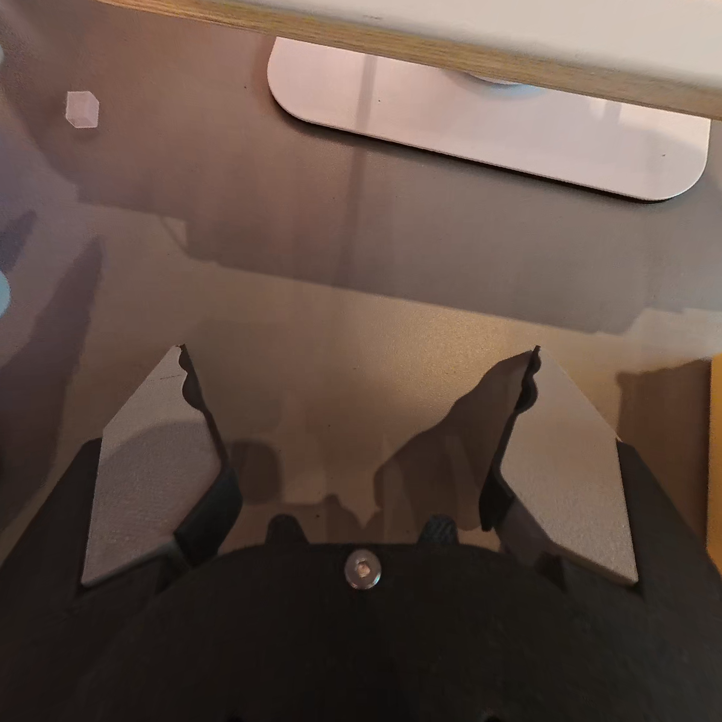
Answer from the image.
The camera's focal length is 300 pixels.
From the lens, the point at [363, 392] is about 0.138m away.
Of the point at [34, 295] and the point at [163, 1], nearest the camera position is the point at [163, 1].
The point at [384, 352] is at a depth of 0.140m.
